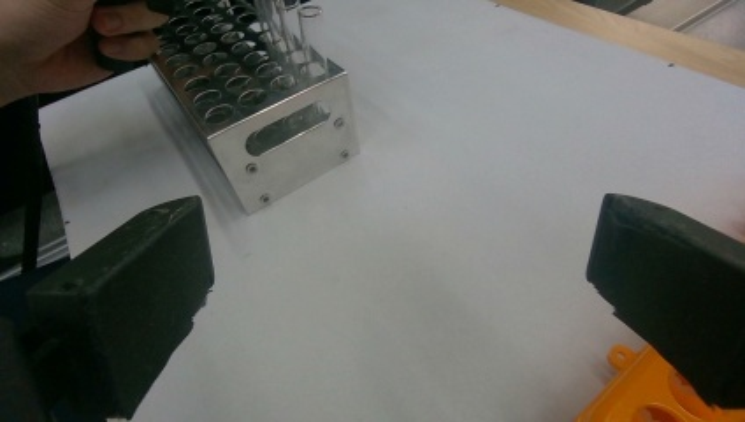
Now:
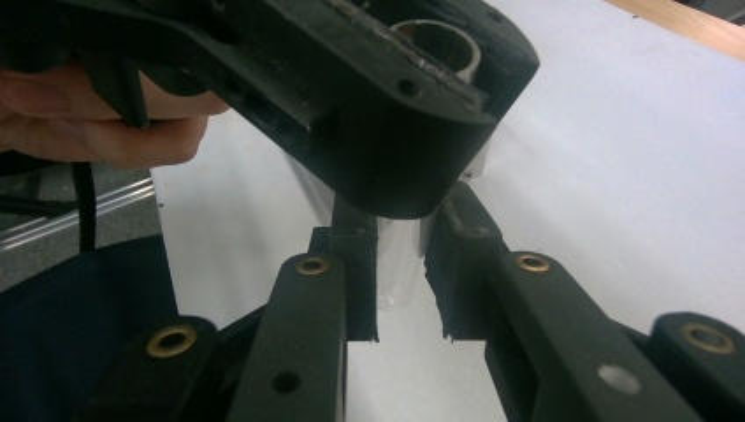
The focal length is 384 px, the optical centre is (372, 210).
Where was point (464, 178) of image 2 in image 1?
[342, 158]
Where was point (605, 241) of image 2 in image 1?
[460, 192]
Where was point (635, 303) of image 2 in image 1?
[482, 238]
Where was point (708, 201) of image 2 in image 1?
[546, 148]
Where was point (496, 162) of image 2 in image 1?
[371, 140]
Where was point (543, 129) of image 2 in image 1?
[415, 108]
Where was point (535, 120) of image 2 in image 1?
[407, 101]
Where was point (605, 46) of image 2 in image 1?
[471, 32]
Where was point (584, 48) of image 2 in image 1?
[453, 36]
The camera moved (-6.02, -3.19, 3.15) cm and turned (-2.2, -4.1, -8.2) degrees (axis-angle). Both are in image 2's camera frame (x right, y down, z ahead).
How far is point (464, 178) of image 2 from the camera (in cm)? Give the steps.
Same point in image 1: (342, 158)
Lens distortion: small
Corrected for the turn = (342, 158) rotated by (2.2, 4.1, 8.2) degrees = (378, 141)
Disparity in x = 378 - 464 = -86 px
Pixels from centre = 378 - 372 = 6 px
Depth = (focal length · move right - pixels from centre · move ahead) / disparity = (384 · (-6.02) - 6 · 3.15) / (-86) = (-2311.68 - 18.9) / (-86) = -2330.58 / (-86) = 27.1 cm
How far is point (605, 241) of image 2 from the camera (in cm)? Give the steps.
Same point in image 1: (460, 192)
Lens distortion: small
Corrected for the turn = (460, 192) rotated by (2.2, 4.1, 8.2) degrees = (492, 192)
Disparity in x = 492 - 605 = -113 px
Pixels from centre = 492 - 372 = 120 px
Depth = (focal length · move right - pixels from centre · move ahead) / disparity = (384 · (-6.02) - 120 · 3.15) / (-113) = (-2311.68 - 378) / (-113) = -2689.68 / (-113) = 23.8 cm
